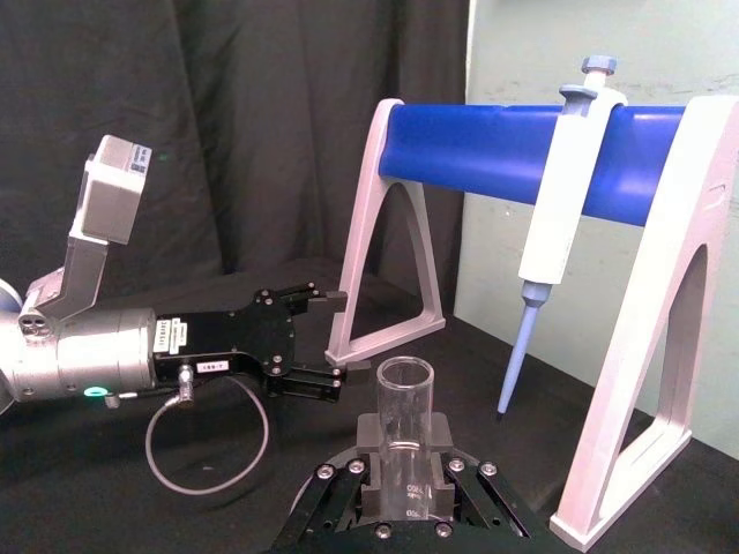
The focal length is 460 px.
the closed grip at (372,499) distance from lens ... 131 millimetres
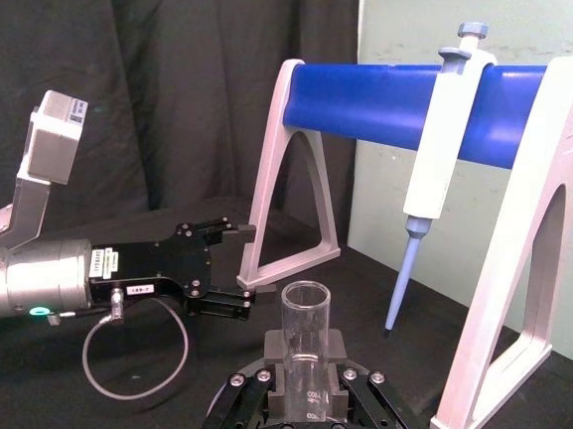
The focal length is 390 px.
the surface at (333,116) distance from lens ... 393 millimetres
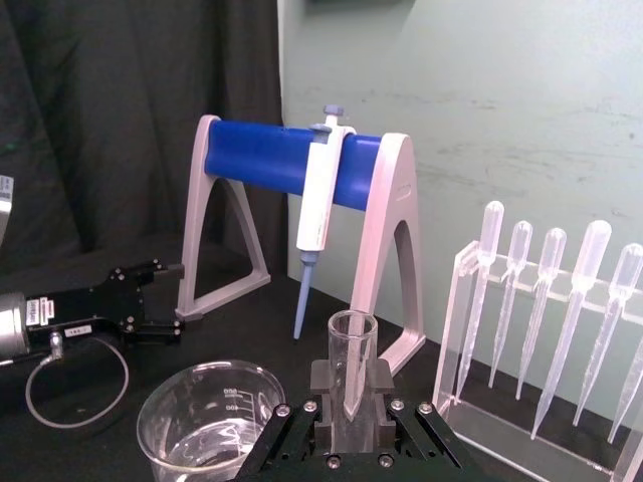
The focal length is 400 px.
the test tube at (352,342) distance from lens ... 134 millimetres
